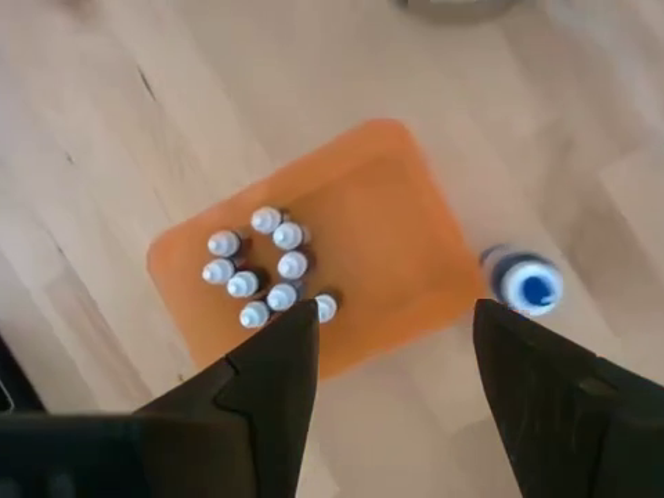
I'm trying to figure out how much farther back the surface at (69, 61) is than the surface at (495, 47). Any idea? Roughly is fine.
67 millimetres
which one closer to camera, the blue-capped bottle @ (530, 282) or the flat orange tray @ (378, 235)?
the blue-capped bottle
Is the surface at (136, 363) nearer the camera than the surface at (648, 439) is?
no
